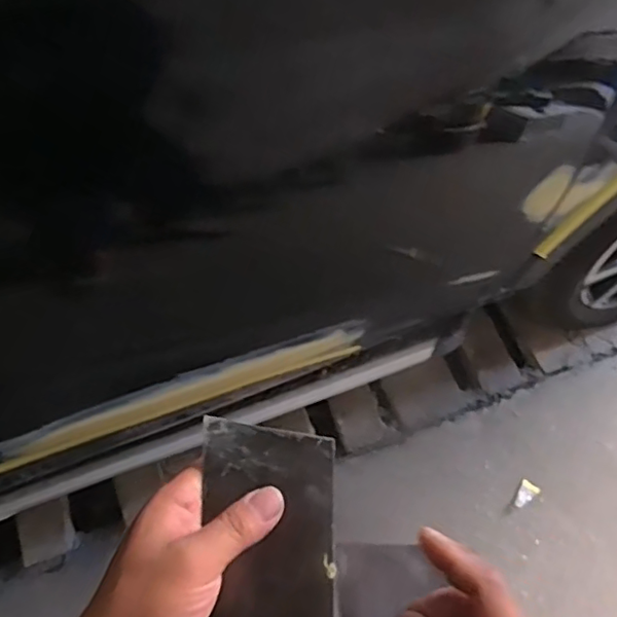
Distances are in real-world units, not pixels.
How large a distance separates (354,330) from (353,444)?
21.16 inches

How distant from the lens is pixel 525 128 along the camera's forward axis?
0.865 metres

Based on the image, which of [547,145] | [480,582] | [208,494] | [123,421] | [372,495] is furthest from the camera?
[372,495]

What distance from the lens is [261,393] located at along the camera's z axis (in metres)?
1.120

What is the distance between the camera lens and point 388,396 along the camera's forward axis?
1482mm

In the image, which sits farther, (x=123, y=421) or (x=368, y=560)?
(x=123, y=421)

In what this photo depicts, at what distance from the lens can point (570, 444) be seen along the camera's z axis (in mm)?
1356

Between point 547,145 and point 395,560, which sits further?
point 547,145

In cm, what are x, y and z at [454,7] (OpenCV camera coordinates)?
(19.0, -39.0, 82.8)

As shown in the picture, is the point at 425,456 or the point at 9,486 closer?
the point at 9,486

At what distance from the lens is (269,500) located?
1.057 ft

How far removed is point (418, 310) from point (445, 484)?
432 mm

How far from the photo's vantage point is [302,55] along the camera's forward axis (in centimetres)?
84.1

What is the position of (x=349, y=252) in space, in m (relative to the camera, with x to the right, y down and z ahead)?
(0.065, -0.088, 0.989)

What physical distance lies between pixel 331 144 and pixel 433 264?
0.903ft

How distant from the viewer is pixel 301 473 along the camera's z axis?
33.3 centimetres

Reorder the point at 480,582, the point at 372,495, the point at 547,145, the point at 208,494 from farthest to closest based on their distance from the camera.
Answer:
the point at 372,495, the point at 547,145, the point at 208,494, the point at 480,582

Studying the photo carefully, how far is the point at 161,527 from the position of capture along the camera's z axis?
0.308 meters

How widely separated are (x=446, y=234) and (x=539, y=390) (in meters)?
0.657

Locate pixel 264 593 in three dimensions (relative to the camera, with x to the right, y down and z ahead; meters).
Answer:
(-0.023, 0.153, 0.322)

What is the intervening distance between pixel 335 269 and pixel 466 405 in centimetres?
64.3

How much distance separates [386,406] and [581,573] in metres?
0.542

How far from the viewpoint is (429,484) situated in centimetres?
132.9
